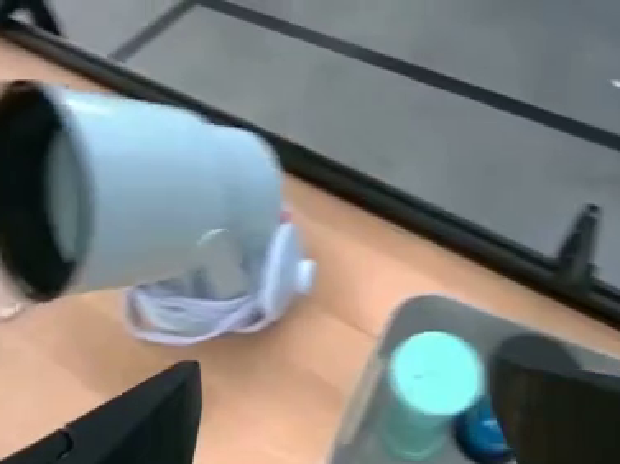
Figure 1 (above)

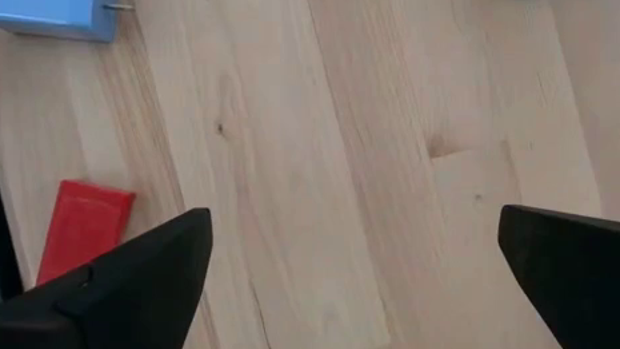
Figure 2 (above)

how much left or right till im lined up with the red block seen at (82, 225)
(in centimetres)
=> 13.4 cm left.
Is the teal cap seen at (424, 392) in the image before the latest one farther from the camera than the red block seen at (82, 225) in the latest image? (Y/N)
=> Y.
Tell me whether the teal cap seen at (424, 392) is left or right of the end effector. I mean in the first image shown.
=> Right.
